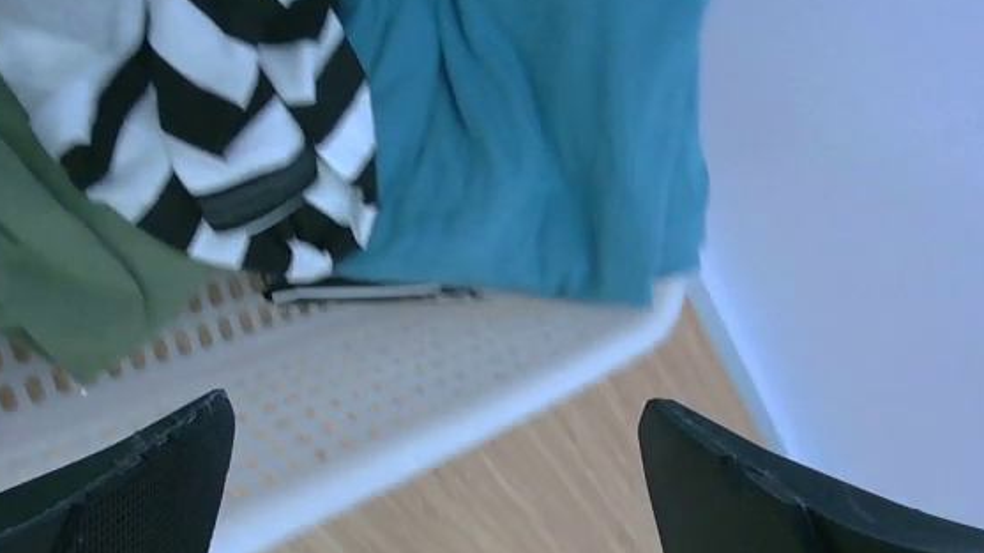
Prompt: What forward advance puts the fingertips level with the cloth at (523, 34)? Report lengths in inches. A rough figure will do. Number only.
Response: 7

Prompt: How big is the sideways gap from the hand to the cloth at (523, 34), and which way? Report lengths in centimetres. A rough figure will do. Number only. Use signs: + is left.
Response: -3

